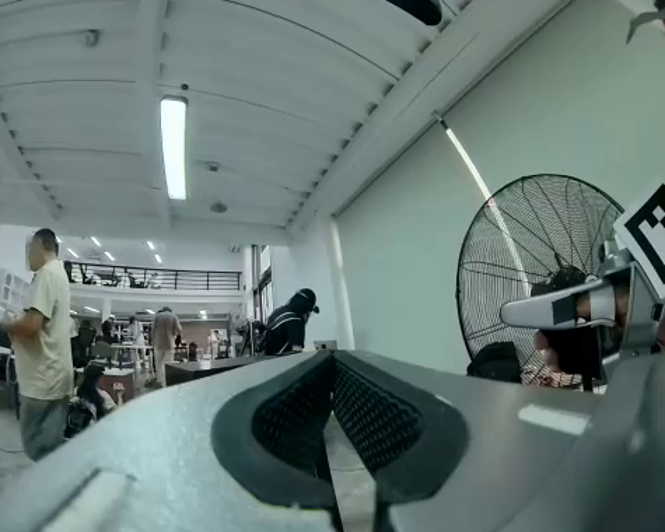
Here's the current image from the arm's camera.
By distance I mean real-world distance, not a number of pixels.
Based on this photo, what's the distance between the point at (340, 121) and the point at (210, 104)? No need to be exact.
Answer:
118 centimeters
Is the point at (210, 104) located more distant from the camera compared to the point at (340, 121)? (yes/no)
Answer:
no
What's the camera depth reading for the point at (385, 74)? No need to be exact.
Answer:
131 centimeters
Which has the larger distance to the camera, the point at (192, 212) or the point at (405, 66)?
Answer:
the point at (192, 212)
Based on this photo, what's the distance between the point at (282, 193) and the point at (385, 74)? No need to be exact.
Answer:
186 centimeters
